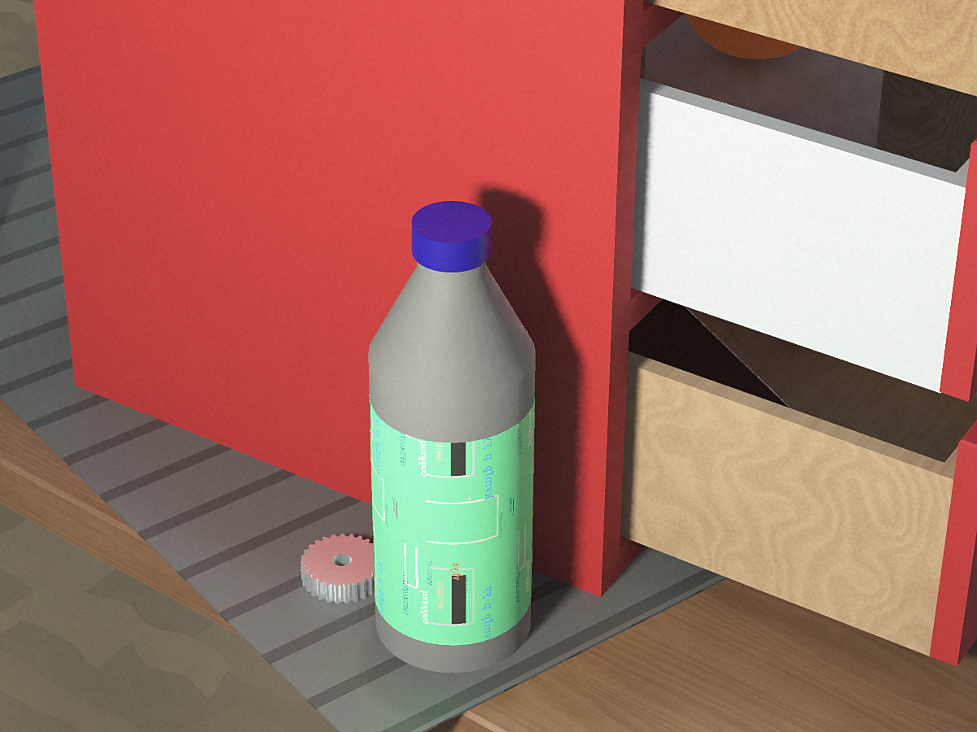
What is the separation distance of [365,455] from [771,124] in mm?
267

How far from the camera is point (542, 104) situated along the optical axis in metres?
0.975

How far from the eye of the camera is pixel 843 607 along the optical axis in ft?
3.455

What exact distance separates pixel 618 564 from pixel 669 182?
0.188 m

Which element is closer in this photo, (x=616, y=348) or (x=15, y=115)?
(x=616, y=348)

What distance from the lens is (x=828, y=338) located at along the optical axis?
988 mm

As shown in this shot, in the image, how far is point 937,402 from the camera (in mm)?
1178

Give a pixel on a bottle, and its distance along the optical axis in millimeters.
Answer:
[452, 454], 989 millimeters

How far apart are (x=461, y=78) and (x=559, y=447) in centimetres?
16.5

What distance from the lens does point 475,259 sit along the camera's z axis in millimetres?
962

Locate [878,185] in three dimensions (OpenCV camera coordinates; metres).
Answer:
(0.142, -0.066, 0.940)

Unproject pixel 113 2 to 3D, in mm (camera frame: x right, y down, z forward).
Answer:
(-156, -152, 1074)

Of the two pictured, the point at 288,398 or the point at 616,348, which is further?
the point at 288,398

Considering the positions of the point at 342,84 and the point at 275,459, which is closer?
the point at 342,84

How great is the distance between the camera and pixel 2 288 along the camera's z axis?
50.55 inches

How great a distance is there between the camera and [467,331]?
97.1cm

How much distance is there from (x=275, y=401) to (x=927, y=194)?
13.38 inches

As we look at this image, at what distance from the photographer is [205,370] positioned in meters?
1.159
